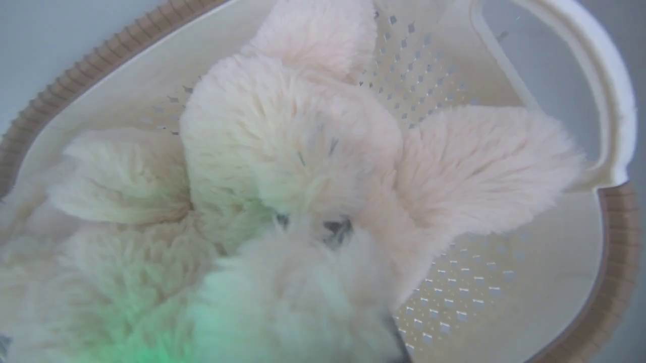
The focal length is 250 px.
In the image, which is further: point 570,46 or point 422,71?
point 422,71

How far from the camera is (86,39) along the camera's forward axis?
132 millimetres

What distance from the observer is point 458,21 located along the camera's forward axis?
134mm

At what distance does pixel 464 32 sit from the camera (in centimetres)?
13.6

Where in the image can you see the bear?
[303, 152]

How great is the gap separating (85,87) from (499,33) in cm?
23.1

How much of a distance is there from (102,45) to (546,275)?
0.953 feet

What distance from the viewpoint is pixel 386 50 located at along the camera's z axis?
0.195 metres

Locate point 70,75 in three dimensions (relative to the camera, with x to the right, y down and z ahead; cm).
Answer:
(-13.8, -5.5, 12.8)

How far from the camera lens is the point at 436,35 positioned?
0.497ft

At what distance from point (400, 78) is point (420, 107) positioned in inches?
1.18

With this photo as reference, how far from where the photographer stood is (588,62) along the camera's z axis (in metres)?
0.092

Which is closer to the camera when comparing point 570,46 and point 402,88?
point 570,46

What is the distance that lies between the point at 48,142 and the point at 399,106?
0.264 meters

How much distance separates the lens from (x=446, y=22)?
14.0cm

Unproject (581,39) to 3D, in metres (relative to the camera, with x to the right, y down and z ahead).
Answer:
(0.105, -0.055, 0.091)

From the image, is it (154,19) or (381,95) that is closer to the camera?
(154,19)

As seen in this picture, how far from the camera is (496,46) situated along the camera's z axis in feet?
0.410
